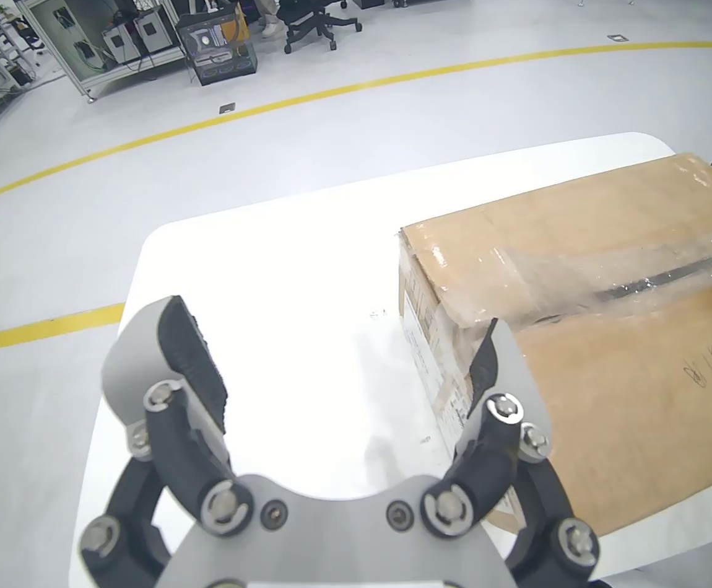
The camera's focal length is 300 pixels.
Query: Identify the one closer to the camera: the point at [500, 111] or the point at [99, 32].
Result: The point at [500, 111]
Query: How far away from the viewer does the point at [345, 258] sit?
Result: 1.5 feet
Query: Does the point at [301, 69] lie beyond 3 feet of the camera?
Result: Yep
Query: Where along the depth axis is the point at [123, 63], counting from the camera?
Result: 7.9 feet
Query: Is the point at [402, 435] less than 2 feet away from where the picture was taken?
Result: Yep
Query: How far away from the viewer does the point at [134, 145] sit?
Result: 6.5 feet
